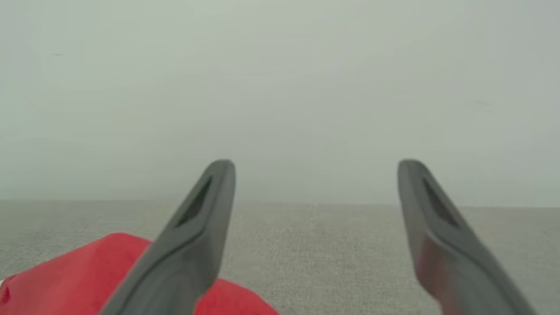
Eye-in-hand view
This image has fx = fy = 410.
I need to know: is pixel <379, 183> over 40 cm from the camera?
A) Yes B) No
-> A
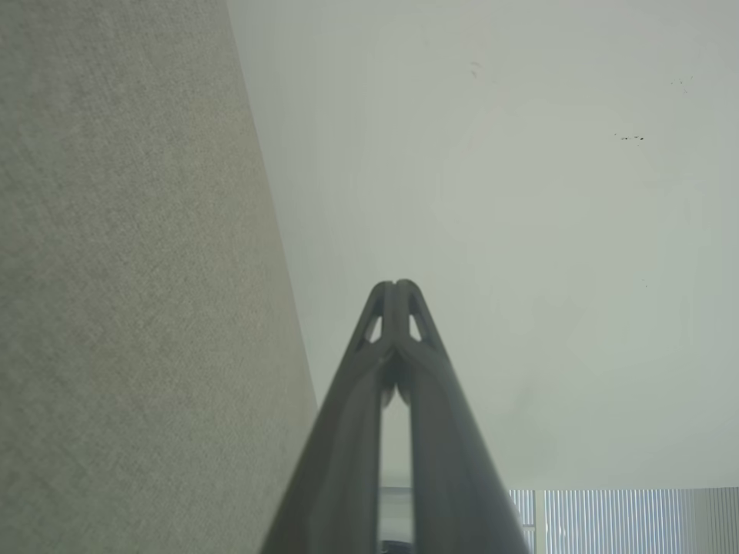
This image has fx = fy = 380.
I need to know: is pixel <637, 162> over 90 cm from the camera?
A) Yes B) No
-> B
